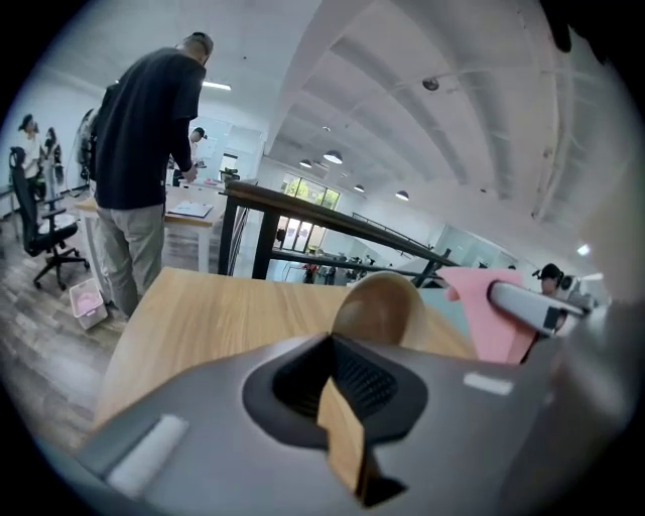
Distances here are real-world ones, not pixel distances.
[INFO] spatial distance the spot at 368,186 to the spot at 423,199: 2.83m
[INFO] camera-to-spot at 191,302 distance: 0.29m
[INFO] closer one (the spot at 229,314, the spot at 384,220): the spot at 229,314
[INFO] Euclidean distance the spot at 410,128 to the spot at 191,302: 5.61m
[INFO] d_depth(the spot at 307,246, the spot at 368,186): 1.13m
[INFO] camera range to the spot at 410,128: 3.28m
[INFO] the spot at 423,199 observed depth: 5.93m
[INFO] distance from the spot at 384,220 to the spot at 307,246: 4.33m
